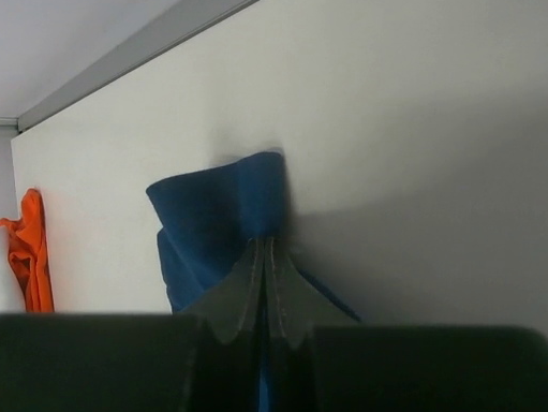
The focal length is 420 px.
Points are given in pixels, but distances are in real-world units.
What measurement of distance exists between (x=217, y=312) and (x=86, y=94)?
1.168 feet

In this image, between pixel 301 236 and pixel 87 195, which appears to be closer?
pixel 301 236

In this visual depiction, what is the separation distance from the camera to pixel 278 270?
110mm

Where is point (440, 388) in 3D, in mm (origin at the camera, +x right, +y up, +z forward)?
(12, -13, 31)

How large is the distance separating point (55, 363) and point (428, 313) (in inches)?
4.22

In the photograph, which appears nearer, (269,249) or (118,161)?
(269,249)

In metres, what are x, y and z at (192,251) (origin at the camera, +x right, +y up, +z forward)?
(-0.032, -0.018, 0.166)

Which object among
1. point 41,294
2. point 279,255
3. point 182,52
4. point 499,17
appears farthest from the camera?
point 41,294

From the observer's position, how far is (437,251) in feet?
0.374

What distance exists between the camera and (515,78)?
9.5cm

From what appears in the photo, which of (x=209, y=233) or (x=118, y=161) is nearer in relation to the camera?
(x=209, y=233)

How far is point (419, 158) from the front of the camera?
0.377 feet

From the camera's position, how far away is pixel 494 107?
0.099 metres

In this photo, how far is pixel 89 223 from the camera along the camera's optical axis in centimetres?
36.4

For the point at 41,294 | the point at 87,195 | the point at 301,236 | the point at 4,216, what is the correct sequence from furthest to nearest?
the point at 4,216, the point at 41,294, the point at 87,195, the point at 301,236

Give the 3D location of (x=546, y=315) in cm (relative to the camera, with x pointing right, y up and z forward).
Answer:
(6.2, -2.5, 9.5)

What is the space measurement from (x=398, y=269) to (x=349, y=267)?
0.019 meters

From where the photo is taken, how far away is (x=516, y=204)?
0.097 meters

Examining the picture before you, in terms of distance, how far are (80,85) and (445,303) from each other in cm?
37.9

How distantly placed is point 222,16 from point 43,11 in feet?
0.422

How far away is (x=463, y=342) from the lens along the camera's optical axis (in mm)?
33

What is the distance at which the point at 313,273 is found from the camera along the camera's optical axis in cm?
15.2

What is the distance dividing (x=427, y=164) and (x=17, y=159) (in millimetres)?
665
